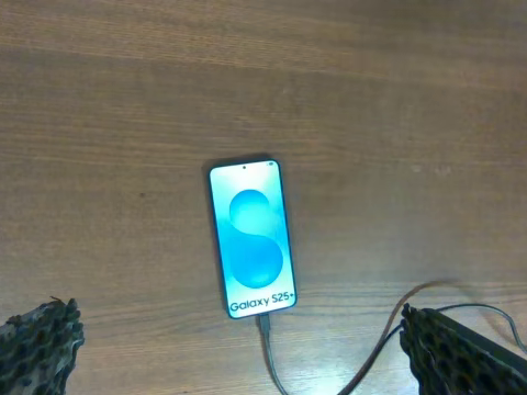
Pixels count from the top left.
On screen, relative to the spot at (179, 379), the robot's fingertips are higher.
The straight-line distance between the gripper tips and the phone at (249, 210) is 270 mm.
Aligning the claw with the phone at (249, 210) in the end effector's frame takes 1 mm to the right and 99 mm down.
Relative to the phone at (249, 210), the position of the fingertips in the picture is lower.
